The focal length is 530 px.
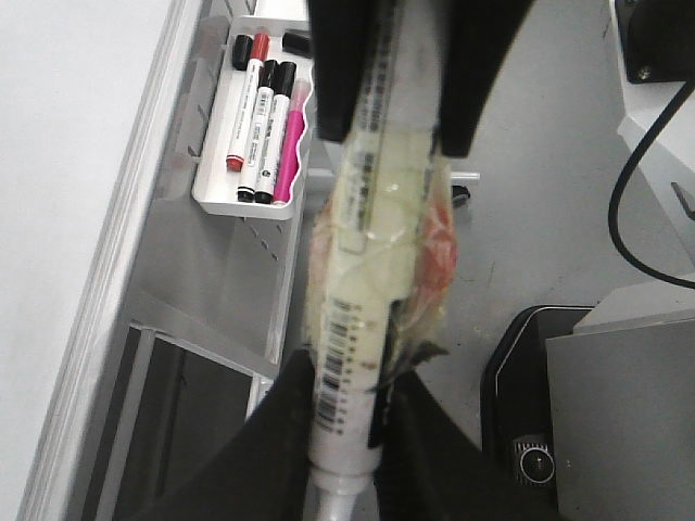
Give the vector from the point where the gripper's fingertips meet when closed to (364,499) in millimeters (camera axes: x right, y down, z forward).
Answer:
(8, 93, 144)

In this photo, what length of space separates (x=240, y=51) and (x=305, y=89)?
0.243ft

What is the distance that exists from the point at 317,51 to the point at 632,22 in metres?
0.379

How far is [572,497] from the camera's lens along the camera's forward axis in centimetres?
72.0

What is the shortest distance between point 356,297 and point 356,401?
18 mm

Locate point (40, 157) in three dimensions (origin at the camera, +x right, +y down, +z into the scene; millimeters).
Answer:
(-148, -39, 260)

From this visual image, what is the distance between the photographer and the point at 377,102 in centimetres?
8.5

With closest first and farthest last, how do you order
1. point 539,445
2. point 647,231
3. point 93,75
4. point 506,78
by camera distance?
point 93,75
point 539,445
point 647,231
point 506,78

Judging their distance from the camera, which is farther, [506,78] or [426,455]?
[506,78]

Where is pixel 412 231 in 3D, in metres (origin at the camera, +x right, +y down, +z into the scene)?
(0.010, -0.001, 0.087)

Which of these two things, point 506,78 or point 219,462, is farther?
point 506,78

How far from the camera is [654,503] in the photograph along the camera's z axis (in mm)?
549

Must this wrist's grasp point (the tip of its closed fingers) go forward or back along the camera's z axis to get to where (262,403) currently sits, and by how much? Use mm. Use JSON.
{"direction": "back", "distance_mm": 27}

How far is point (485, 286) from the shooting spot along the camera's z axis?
1074 millimetres

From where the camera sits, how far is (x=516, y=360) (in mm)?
913

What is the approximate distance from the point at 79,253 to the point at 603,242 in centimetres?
103.6

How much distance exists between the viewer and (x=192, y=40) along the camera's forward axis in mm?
332

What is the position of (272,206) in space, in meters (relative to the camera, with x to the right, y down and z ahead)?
(-0.062, -0.026, 0.432)

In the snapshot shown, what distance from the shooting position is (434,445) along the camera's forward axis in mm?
78

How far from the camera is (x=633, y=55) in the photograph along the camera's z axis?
38.1 cm

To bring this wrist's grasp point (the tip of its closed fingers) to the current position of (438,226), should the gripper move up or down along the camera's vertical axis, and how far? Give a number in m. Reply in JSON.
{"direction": "up", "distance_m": 0.035}

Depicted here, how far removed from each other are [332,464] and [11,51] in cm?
26.2

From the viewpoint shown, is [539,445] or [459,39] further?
[539,445]

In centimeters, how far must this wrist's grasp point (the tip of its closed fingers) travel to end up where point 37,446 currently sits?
19.3

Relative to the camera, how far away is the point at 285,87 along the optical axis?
1.584 feet

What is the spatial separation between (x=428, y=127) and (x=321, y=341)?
1.59 inches

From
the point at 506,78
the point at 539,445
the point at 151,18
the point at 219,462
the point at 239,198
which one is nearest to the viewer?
the point at 219,462
